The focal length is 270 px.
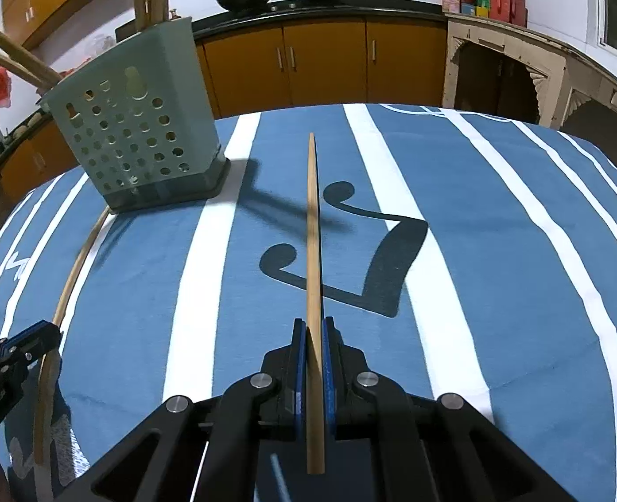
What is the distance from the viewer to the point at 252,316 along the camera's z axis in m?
0.139

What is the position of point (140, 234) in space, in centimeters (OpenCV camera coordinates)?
(-13.8, -1.4, 19.4)

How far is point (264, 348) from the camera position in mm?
127

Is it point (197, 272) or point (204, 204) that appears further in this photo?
point (204, 204)

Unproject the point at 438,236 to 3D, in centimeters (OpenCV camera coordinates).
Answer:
(8.4, -1.0, 16.3)

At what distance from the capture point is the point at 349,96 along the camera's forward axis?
47.94 inches

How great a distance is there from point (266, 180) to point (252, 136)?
0.307 ft

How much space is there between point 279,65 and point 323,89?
0.250 m

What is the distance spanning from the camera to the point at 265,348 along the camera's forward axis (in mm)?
127

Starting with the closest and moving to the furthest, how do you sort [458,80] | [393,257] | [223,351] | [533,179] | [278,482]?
[278,482] < [223,351] < [393,257] < [533,179] < [458,80]

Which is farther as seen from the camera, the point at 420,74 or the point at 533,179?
the point at 420,74

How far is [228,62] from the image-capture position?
104.6 centimetres

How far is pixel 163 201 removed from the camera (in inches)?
8.38

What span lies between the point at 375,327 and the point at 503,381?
7.5 cm

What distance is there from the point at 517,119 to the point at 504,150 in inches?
63.71

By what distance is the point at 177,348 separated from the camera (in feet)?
0.425

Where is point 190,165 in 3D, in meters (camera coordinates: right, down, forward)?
(-0.091, -0.066, 0.190)

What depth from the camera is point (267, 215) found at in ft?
0.623

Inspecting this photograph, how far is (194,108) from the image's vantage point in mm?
169

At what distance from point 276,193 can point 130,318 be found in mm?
138

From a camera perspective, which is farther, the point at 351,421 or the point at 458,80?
the point at 458,80

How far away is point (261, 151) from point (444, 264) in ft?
0.636

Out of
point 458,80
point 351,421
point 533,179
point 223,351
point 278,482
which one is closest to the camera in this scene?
point 351,421
